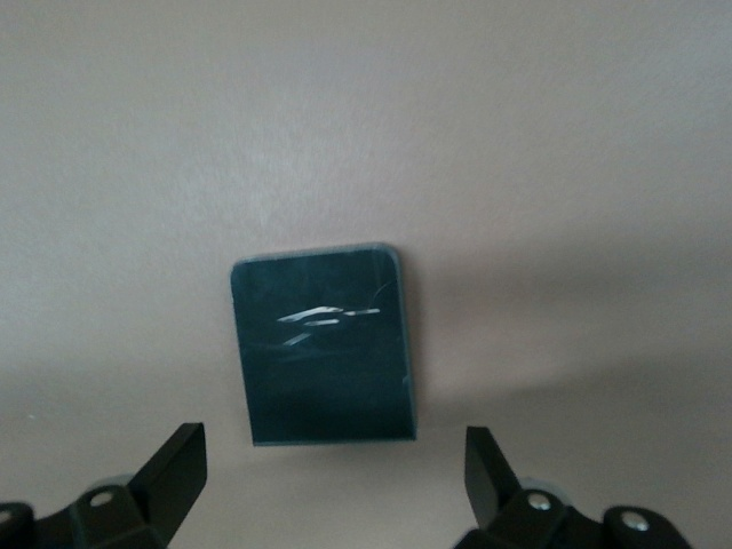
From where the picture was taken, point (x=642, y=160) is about 0.17 metres away.
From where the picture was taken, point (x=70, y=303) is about 0.22 metres away.
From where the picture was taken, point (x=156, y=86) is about 0.21 metres away.
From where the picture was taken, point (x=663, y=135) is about 0.17 metres away.
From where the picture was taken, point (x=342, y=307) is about 0.19 metres away.
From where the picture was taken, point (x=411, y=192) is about 0.19 metres away.
